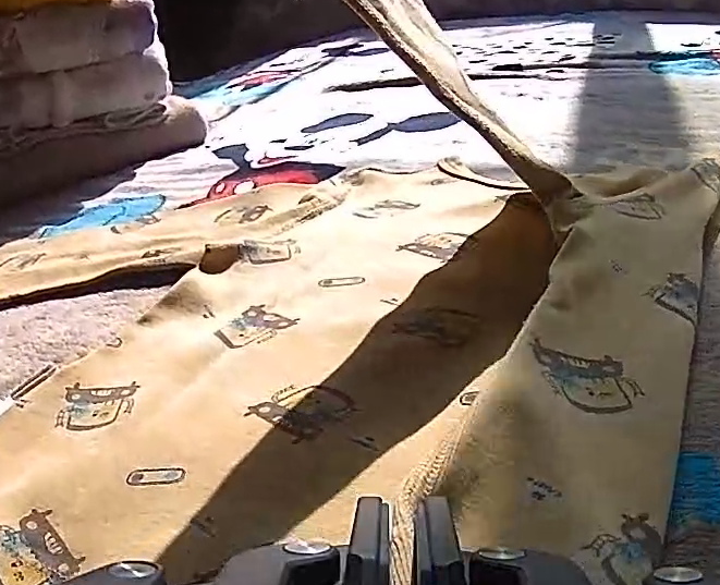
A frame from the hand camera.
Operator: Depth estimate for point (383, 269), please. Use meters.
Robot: approx. 0.342 meters
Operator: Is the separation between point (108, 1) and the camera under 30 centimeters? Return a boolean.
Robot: false
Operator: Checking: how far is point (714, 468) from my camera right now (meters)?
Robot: approx. 0.194 meters
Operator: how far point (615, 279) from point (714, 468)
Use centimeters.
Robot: approx. 9.1 centimeters
